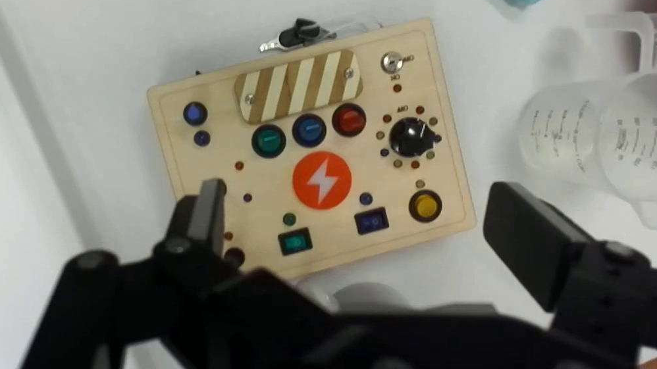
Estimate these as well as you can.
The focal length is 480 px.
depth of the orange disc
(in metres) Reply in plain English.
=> I'd say 0.313 metres.
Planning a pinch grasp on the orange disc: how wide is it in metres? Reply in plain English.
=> 0.038 metres wide.
